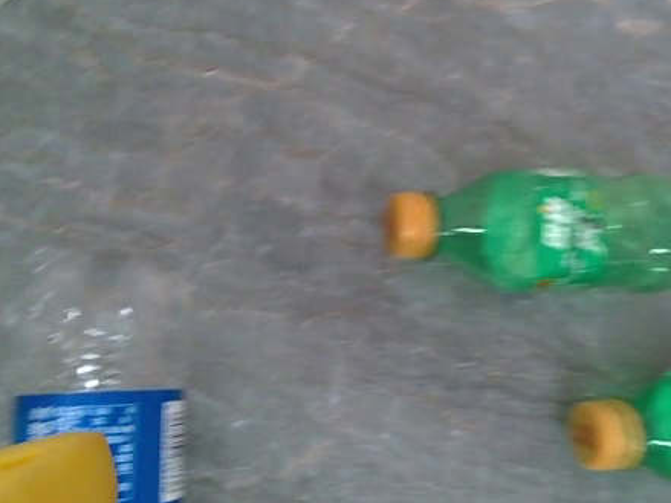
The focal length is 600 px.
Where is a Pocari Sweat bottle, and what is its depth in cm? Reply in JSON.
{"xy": [94, 366], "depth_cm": 24.8}
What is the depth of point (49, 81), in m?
0.280
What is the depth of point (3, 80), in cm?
27.4
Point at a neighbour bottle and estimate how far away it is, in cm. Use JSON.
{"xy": [526, 228], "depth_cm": 26.8}
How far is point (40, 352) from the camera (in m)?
0.244
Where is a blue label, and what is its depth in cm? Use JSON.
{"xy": [142, 421], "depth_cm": 19.9}
